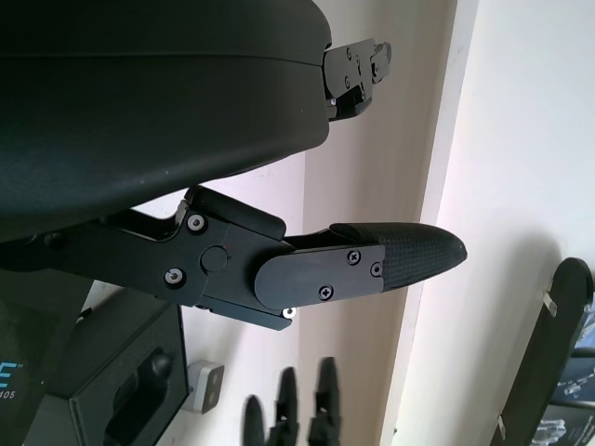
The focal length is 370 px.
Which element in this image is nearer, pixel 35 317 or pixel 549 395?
pixel 35 317

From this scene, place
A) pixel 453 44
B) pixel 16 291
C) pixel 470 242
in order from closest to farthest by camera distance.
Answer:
pixel 16 291 → pixel 453 44 → pixel 470 242

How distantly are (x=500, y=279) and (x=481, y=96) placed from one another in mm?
366

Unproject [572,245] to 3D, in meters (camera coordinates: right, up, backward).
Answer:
(0.516, -0.050, -0.678)

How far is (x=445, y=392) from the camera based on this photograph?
34.69 inches

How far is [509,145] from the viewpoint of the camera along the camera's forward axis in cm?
61.7

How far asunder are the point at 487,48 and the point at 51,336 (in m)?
0.651

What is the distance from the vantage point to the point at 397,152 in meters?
0.660

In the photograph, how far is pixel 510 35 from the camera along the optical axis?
21.65 inches

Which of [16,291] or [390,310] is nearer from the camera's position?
[16,291]

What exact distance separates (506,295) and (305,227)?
439 mm

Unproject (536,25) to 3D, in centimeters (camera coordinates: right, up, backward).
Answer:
(36.0, 29.0, -54.2)

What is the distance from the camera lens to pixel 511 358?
32.02 inches

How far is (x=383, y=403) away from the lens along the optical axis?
878 mm

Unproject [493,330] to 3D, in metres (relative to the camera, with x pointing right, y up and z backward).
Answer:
(0.425, -0.242, -0.785)

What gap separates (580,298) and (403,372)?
0.371m

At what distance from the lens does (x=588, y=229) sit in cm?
66.1

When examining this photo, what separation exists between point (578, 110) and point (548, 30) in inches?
5.42

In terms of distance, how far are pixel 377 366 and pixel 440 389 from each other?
16.6cm

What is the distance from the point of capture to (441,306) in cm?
77.2

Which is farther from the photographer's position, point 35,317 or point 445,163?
point 445,163

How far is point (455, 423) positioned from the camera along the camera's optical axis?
925mm

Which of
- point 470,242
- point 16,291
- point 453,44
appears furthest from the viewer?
point 470,242
